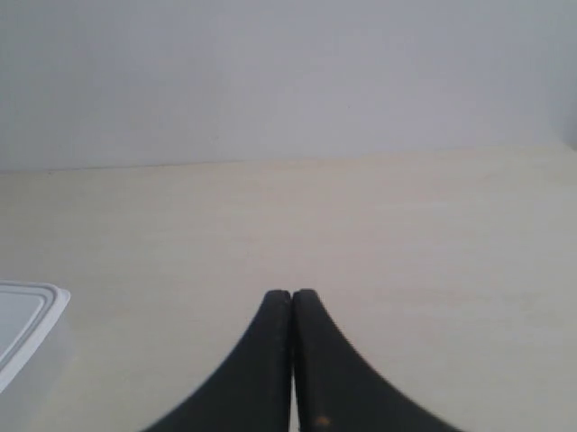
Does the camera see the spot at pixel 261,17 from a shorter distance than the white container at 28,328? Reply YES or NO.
NO

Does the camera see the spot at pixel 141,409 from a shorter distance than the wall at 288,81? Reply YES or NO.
YES

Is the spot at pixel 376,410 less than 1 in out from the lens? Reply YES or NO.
NO

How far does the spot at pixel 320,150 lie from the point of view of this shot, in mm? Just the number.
706

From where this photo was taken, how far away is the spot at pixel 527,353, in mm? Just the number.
358

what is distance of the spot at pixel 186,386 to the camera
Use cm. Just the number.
34.8

